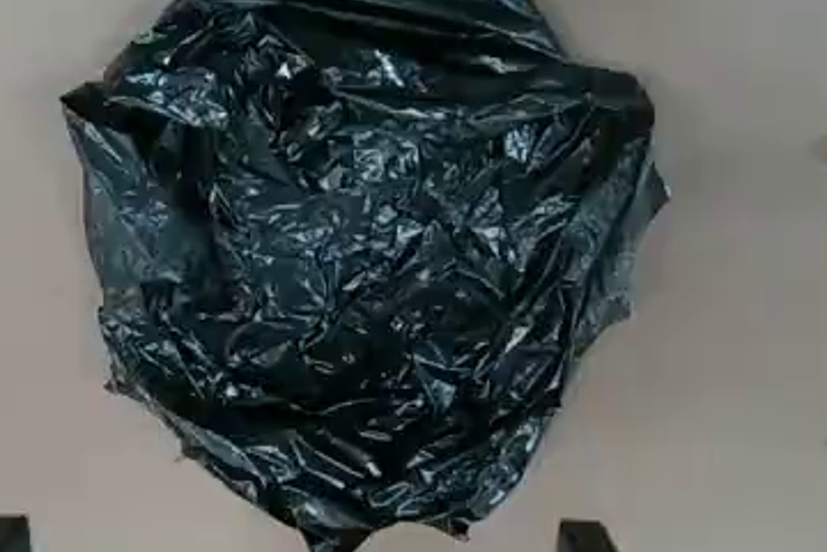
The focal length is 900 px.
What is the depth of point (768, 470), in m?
0.62
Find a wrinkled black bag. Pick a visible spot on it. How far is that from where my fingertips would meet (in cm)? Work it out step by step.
Where the fingertips would meet: pixel (299, 534), depth ≈ 15.6 cm
Wrinkled black bag: pixel (371, 208), depth ≈ 54.4 cm
Forward = object depth - fingertip depth = 54.4 - 15.6 = 38.8 cm
Right of the fingertips ≈ 2.3 cm
Down from the fingertips ≈ -7.3 cm
Total distance = sqrt(forward^2 + right^2 + down^2) = sqrt(38.8^2 + 2.3^2 + (-7.3)^2) = 39.5 cm
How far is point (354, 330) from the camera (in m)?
0.57
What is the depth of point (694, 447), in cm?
61.3
